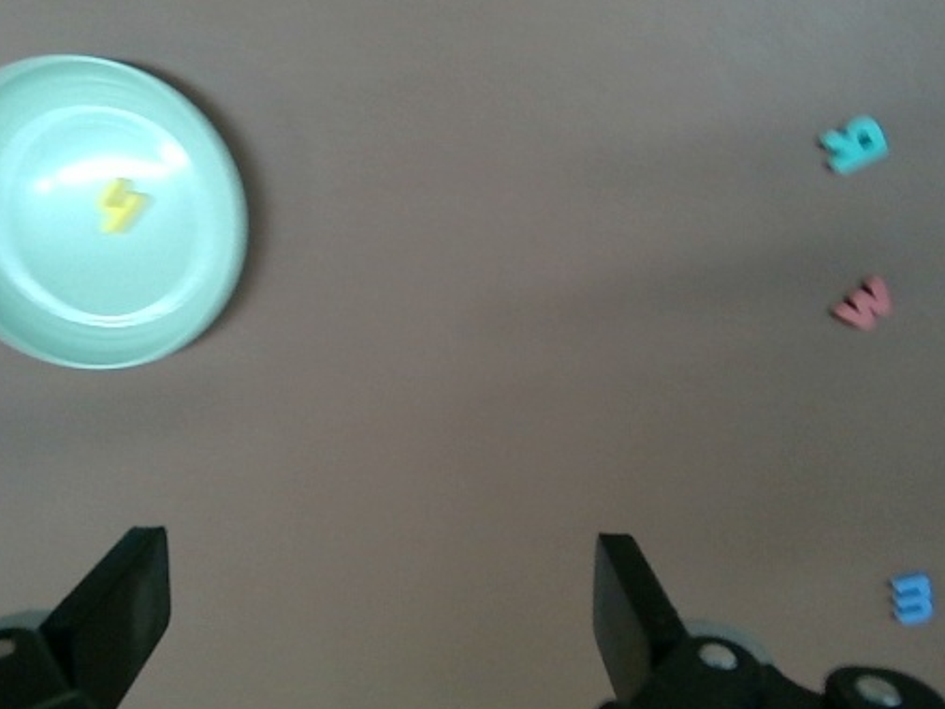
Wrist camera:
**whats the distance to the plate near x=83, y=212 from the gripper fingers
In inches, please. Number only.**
15.6

